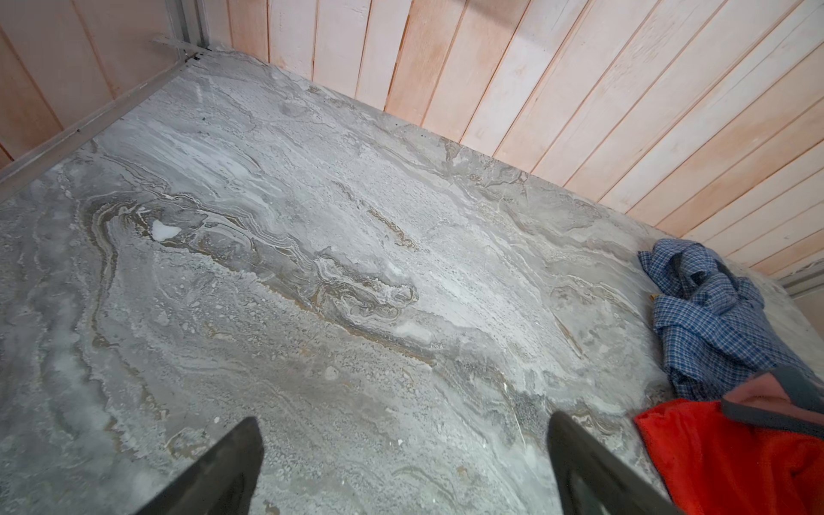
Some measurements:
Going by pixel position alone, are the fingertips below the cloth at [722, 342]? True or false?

True.

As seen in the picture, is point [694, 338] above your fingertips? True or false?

True.

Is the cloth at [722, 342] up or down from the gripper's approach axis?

It's down.

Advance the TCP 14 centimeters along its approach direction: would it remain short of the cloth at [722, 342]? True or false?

True.

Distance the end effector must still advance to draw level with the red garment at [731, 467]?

3.4 inches ahead.

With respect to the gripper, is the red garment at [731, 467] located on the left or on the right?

It's right for the red garment at [731, 467].

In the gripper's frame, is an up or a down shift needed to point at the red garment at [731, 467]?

The gripper should go down.

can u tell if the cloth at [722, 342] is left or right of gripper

The answer is right.

